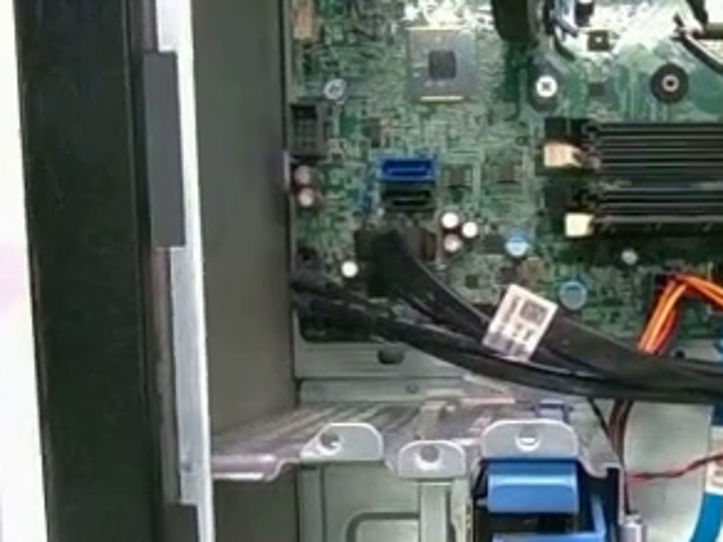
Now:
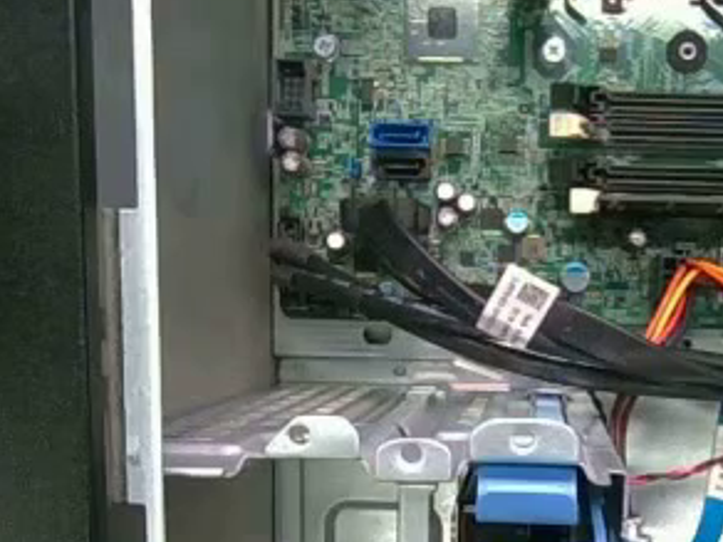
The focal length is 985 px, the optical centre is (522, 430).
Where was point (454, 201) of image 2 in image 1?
[458, 229]
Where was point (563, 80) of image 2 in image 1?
[555, 114]
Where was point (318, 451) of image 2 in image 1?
[347, 455]
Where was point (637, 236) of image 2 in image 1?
[629, 255]
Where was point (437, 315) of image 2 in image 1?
[446, 334]
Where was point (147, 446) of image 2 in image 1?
[197, 453]
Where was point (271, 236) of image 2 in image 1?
[289, 267]
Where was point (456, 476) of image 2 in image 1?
[469, 473]
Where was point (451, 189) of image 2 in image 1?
[455, 217]
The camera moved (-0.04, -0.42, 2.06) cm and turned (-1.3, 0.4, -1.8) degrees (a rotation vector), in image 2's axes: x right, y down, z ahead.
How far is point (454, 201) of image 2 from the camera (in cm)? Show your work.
In image 1: (458, 229)
Lens distortion: small
With the camera's turn undone = (458, 229) rotated by (1.3, -0.4, 1.8) degrees = (457, 203)
Disparity in x = 457 - 454 = 3 px, too small to triangulate
Depth by eye ≈ 29.1 cm
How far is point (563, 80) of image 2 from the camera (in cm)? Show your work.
In image 1: (555, 114)
Lens distortion: small
With the camera's turn undone = (555, 114) rotated by (1.3, -0.4, 1.8) degrees = (559, 90)
Disparity in y = 90 - 80 = 10 px
Pixels from centre = 90 - 430 = -340 px
Depth = (focal length × move down - pixels from centre × move ahead) / disparity = (985 × (-0.42) - (-340) × 2.06) / 10 = (-413.7 - (-700.4)) / 10 = 286.7 / 10 = 28.7 cm
